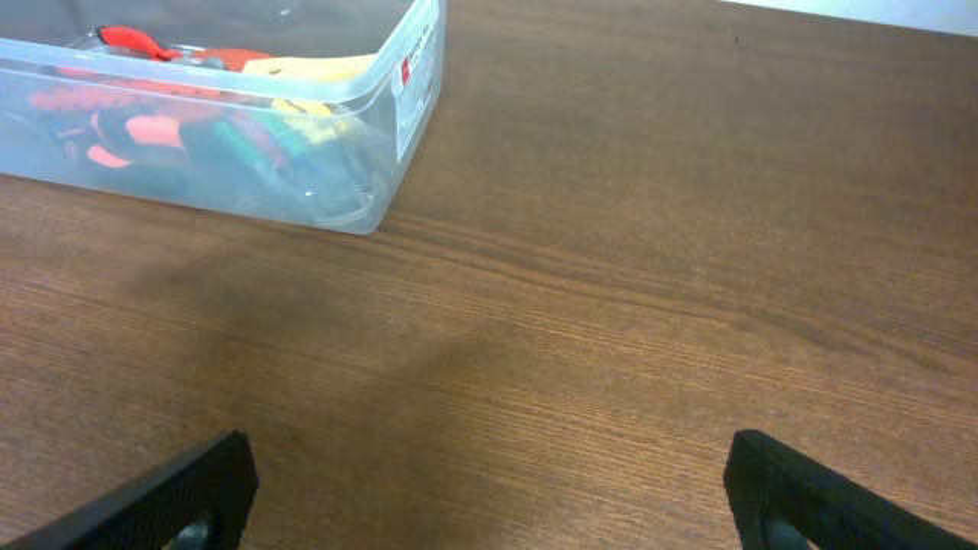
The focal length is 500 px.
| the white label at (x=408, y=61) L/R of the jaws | left |
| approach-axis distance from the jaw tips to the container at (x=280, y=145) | 16 cm |
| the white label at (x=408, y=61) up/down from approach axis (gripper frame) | up: 6 cm |
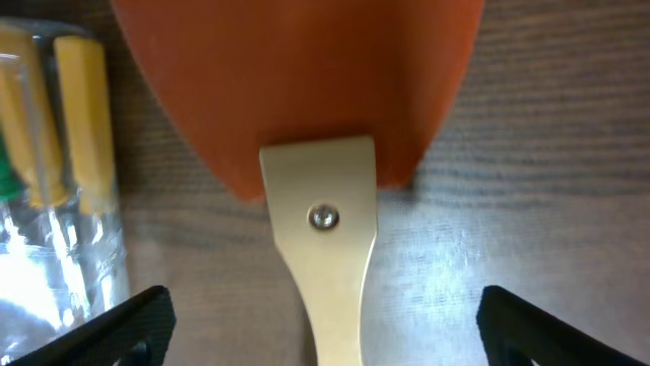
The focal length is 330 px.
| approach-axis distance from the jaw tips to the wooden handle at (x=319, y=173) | 2 cm |
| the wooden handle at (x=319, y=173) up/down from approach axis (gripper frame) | up: 3 cm |
